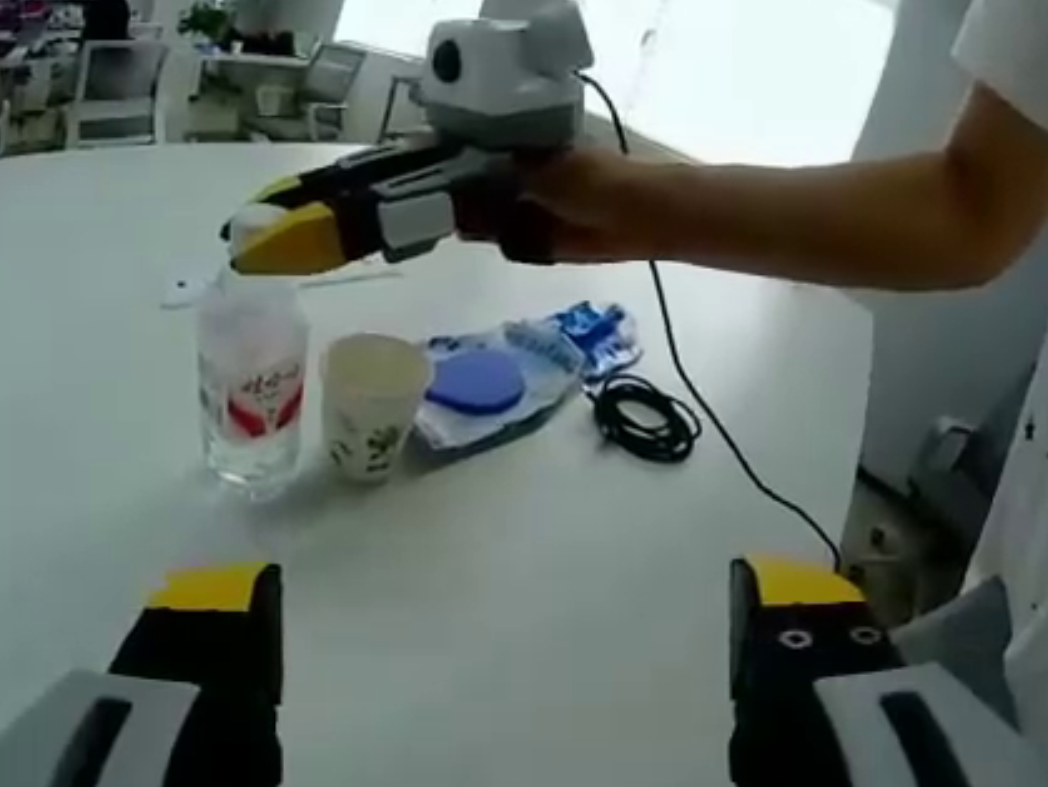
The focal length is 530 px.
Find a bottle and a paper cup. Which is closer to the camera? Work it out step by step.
Bottle: at (249, 314), depth ~ 23.1 cm
Paper cup: at (377, 377), depth ~ 32.0 cm
Depths: 23.1 < 32.0
Closer: bottle
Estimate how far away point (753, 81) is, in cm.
212.1
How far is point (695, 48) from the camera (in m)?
2.255
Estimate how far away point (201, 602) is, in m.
0.081
